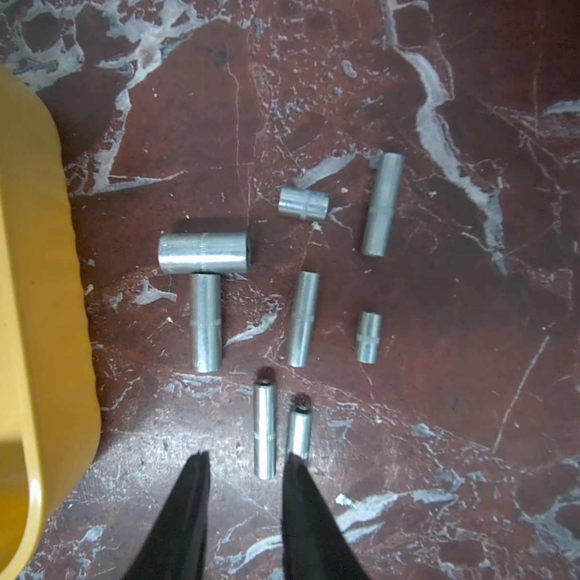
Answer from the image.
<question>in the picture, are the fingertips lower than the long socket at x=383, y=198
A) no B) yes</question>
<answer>B</answer>
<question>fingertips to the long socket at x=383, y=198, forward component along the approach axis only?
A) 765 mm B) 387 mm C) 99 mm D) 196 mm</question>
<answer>C</answer>
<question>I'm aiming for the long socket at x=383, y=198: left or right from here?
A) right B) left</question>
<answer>A</answer>
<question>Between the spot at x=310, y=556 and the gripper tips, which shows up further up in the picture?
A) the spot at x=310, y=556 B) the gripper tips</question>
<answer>B</answer>
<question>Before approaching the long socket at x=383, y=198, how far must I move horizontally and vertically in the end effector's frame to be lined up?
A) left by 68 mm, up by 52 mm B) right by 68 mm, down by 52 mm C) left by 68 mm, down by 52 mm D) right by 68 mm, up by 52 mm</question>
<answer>D</answer>
